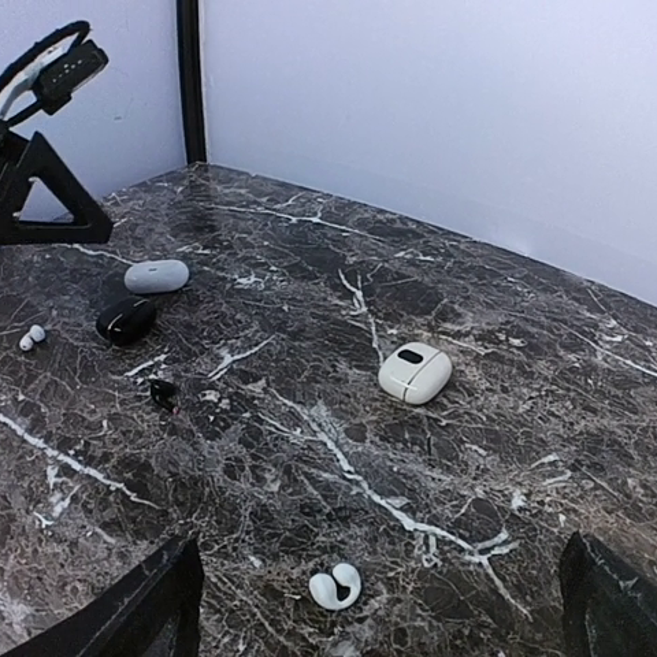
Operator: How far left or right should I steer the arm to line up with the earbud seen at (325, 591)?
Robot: Left by 1.1 in
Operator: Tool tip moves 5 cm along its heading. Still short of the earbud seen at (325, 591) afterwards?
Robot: Yes
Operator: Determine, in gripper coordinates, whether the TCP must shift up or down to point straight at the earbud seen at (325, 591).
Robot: Down
